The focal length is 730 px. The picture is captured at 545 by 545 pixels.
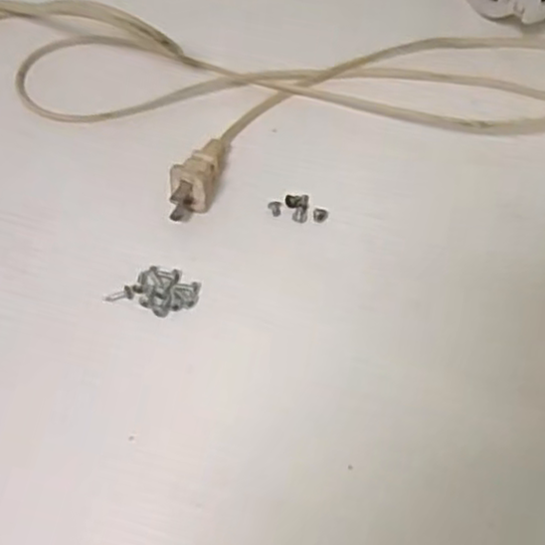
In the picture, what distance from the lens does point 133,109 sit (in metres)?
0.419

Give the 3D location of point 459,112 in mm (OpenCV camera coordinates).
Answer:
(105, -90, 417)

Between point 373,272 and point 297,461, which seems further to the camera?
point 373,272

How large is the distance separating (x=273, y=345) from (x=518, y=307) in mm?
113

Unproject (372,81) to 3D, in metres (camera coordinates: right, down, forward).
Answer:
(0.060, -0.115, 0.439)

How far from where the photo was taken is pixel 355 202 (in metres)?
0.392

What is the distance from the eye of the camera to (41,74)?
1.441 ft

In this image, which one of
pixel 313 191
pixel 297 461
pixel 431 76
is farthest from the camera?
pixel 431 76

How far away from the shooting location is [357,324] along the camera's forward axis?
35.2 cm

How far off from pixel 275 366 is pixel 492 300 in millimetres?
106

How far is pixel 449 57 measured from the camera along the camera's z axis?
1.469 feet

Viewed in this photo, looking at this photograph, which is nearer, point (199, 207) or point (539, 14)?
point (199, 207)

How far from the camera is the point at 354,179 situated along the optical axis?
401 mm

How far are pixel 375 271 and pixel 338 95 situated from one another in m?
0.122

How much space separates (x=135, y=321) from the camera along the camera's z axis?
1.150ft

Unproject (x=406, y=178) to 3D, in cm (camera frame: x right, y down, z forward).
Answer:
(7.2, -5.1, 39.9)

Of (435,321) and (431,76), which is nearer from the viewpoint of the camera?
(435,321)

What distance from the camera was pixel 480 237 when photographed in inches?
14.57

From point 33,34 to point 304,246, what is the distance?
0.768 ft

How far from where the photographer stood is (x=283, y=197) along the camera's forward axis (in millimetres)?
390

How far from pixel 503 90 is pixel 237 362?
0.226 meters

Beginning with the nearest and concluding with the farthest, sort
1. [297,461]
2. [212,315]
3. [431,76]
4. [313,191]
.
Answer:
[297,461] → [212,315] → [313,191] → [431,76]

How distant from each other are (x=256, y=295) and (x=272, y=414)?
0.060 m
